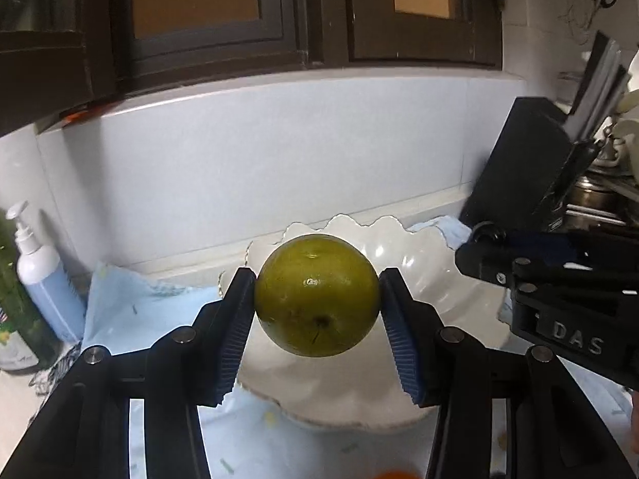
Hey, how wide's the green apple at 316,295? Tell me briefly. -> My estimate is 4.5 cm.
